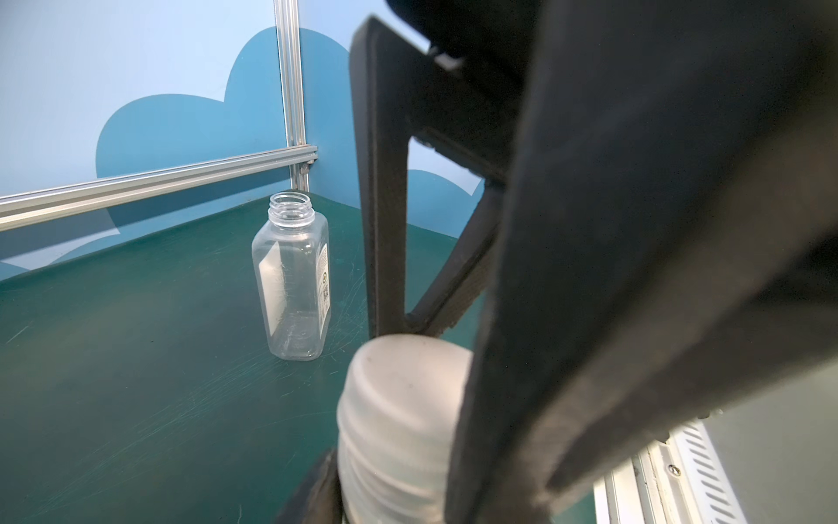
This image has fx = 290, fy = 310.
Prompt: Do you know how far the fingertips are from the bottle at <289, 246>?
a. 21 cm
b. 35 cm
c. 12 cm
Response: a.

